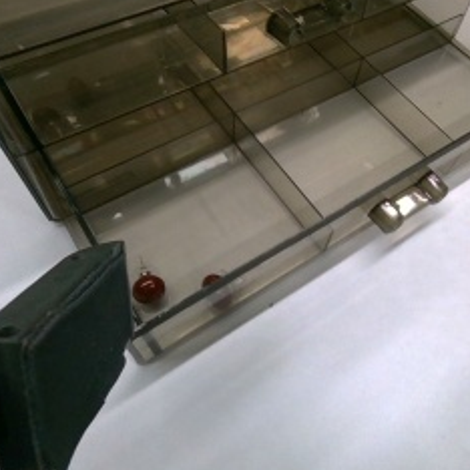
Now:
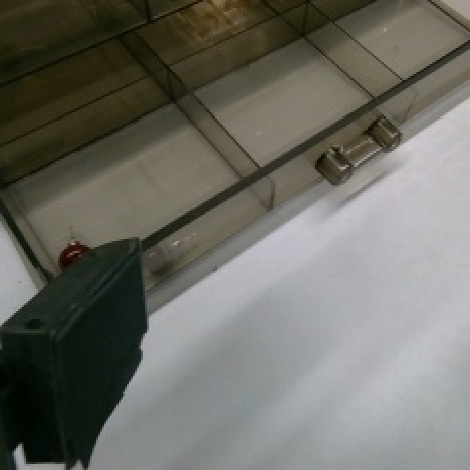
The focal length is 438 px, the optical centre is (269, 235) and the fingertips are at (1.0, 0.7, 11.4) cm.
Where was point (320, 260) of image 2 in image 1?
[368, 302]
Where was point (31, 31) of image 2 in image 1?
[122, 82]
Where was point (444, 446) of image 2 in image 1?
out of view
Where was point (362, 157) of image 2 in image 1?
[411, 208]
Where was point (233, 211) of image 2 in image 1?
[291, 253]
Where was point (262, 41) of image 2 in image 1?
[318, 91]
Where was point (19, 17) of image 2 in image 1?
[115, 70]
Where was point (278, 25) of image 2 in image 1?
[334, 78]
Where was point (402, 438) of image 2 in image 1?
out of view
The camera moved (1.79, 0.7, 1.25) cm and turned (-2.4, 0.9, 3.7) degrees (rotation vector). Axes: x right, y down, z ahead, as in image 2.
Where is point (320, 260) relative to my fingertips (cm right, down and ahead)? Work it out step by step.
Match in image 1: (368, 302)
Lens distortion: small
Corrected for the turn = (368, 302) rotated by (2.4, -0.9, -3.7) degrees = (364, 277)
Disparity in x = 364 - 320 = 44 px
Pixels from centre = 364 - 269 = 95 px
Depth = (focal length · move right - pixels from centre · move ahead) / disparity = (438 · 1.79 - 95 · 1.25) / 44 = (784.02 - 118.75) / 44 = 665.27 / 44 = 15.1 cm
Right of the camera = (x - centre x) · depth / focal length = (320 - 269) · 15.1 / 438 = 1.8 cm
Down from the camera = (y - centre y) · depth / focal length = (260 - 235) · 15.1 / 438 = 0.9 cm
From the fingertips = (right, down, depth) - fingertips = (1.8, 0.9, 15.1) - (1.0, 0.7, 11.4) = (0.8, 0.2, 3.7) cm
Between the fingers? no
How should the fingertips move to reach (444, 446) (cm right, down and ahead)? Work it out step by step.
Match in image 1: out of view, so can't triangulate
Depth by eye ≈ 12.7 cm
Right of the camera = (x - centre x) · depth / focal length = (444 - 269) · 12.7 / 438 = 5.1 cm
Down from the camera = (y - centre y) · depth / focal length = (446 - 235) · 12.7 / 438 = 6.1 cm
From the fingertips = (right, down, depth) - fingertips = (5.1, 6.1, 12.7) - (1.0, 0.7, 11.4) = (4.1, 5.4, 1.3) cm
Between the fingers? no
